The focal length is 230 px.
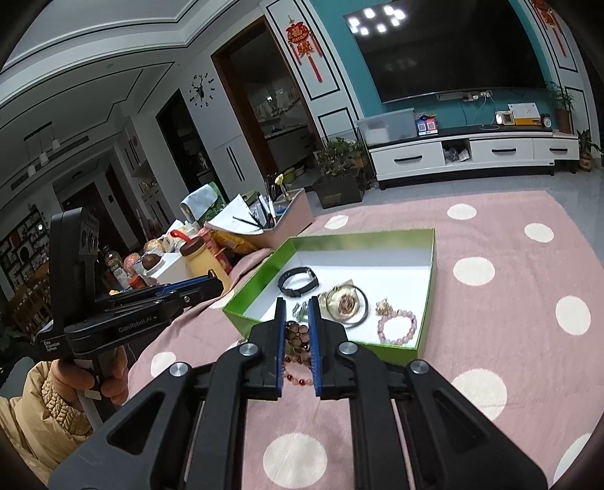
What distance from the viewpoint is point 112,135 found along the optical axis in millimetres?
2942

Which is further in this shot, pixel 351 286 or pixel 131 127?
pixel 131 127

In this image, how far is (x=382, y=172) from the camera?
1.76 metres

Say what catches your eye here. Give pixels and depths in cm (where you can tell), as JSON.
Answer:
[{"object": "brooch", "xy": [385, 307], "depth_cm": 29.7}, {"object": "gold pendant", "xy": [344, 302], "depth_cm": 31.1}, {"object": "box", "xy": [425, 320], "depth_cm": 19.6}, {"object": "brown wooden bead bracelet", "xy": [296, 337]}]

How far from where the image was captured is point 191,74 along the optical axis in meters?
2.25

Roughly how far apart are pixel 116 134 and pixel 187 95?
6.383 ft

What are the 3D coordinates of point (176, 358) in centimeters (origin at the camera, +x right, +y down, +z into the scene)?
(-23.7, 22.0, 36.7)

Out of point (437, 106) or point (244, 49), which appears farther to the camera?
point (244, 49)

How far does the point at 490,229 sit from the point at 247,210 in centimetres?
60.6

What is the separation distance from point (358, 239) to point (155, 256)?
467 millimetres

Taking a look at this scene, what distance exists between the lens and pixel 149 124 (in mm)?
2928

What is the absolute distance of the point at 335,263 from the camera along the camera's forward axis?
438 mm

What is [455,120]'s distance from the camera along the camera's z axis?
1.44 m

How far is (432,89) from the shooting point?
1.35 m

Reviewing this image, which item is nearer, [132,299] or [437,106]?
[132,299]

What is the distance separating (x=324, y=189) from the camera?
193.0cm

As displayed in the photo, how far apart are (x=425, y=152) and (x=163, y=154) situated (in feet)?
12.22

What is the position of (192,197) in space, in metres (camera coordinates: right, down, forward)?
(-0.338, -0.151, 0.675)
